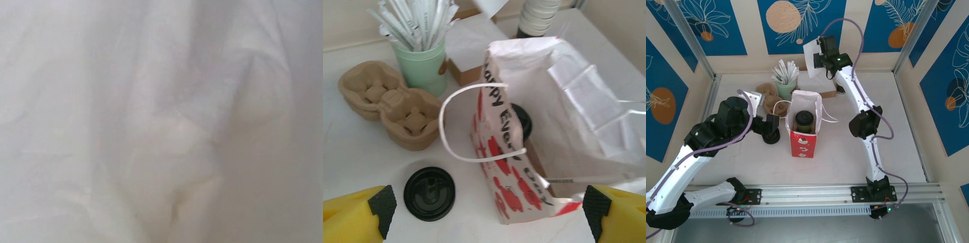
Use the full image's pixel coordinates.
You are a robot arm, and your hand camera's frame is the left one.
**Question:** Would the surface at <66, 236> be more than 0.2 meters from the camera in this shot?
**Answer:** no

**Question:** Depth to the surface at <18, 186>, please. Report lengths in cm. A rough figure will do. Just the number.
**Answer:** 13

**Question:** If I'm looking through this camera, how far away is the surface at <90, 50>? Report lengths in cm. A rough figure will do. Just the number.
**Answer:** 13

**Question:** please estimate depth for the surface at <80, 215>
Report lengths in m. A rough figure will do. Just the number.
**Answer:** 0.12

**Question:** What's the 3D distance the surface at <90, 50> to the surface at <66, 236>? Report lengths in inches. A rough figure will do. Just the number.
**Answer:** 2

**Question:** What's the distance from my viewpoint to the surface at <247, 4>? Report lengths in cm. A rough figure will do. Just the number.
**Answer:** 12

